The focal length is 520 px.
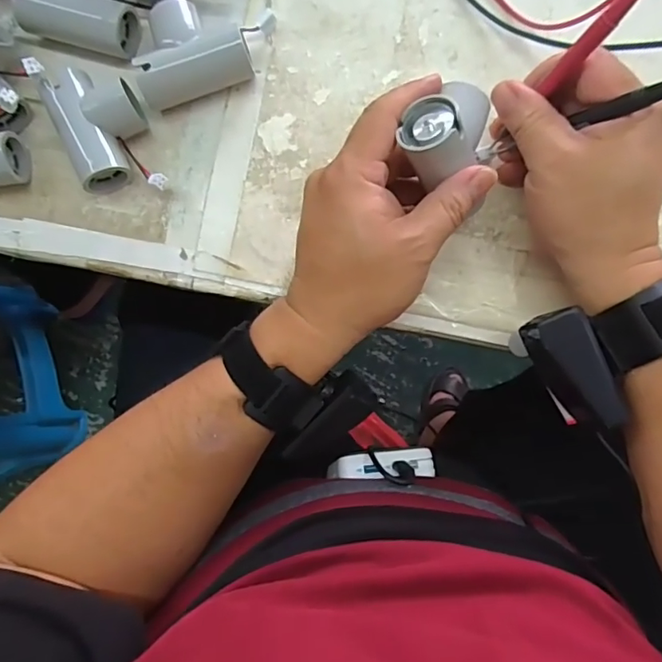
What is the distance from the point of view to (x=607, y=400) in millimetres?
281

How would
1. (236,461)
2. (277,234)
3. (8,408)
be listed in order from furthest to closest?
(8,408) → (277,234) → (236,461)

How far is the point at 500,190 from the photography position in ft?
1.167

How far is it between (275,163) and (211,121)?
0.053m

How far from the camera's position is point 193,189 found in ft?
1.175

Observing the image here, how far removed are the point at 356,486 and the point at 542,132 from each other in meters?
0.236

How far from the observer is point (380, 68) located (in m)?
0.361

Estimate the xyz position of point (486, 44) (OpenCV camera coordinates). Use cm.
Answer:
(10.7, -19.9, 35.9)

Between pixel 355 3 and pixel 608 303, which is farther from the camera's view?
pixel 355 3

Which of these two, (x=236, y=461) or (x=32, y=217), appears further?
(x=32, y=217)

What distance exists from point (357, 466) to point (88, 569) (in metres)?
0.176

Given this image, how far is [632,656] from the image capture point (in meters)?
0.237

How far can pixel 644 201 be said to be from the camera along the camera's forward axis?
272mm

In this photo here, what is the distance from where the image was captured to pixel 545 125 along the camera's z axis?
0.937ft

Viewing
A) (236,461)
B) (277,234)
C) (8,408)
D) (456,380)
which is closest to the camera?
(236,461)

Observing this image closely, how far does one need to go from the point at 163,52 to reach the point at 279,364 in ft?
0.717

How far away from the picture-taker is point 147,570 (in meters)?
0.286

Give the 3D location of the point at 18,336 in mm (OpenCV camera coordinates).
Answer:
(-607, 10, 1008)

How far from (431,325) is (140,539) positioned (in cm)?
22.0

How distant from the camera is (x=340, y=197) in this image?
0.273 meters

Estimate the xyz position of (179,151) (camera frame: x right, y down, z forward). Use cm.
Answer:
(-10.5, -12.5, 36.1)

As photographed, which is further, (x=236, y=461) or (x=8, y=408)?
(x=8, y=408)

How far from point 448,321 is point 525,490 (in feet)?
1.767
